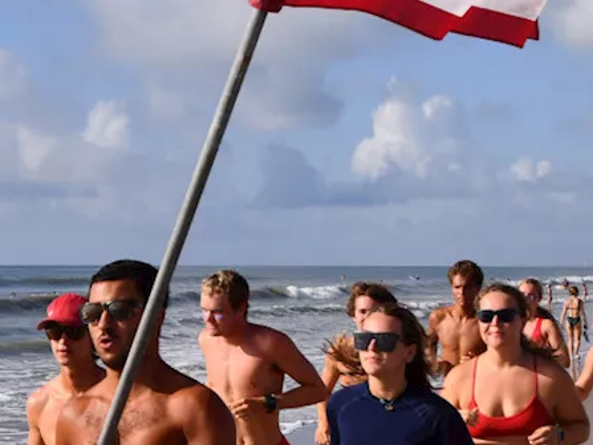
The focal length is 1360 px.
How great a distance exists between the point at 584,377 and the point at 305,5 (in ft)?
16.5

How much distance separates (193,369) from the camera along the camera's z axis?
23.1 m

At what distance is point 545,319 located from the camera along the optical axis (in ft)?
35.9

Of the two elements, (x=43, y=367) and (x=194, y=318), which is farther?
(x=194, y=318)

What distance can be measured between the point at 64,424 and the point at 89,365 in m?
0.90

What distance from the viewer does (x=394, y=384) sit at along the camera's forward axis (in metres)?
5.13

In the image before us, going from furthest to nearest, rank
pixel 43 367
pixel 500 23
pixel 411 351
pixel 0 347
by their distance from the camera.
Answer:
pixel 0 347 → pixel 43 367 → pixel 411 351 → pixel 500 23

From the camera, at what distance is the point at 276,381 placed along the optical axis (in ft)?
21.7

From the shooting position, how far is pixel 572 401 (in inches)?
249

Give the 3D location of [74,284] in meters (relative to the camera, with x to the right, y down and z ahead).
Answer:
(-12.45, 3.50, 75.77)

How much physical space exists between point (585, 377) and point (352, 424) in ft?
11.8

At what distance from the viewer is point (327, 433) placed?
5786 millimetres

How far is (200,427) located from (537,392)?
126 inches

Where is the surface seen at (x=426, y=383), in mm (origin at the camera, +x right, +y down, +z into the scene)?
(509, 632, 5355)

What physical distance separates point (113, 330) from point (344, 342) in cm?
273

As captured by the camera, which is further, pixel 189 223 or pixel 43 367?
pixel 43 367

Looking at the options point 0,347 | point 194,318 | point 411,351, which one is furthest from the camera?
point 194,318

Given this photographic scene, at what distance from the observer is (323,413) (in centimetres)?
601

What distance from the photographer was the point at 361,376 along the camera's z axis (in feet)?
22.8

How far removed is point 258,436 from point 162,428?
2.88 metres

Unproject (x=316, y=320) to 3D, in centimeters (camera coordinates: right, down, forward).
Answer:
(64, 320, 4426)

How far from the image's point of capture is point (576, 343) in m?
25.6
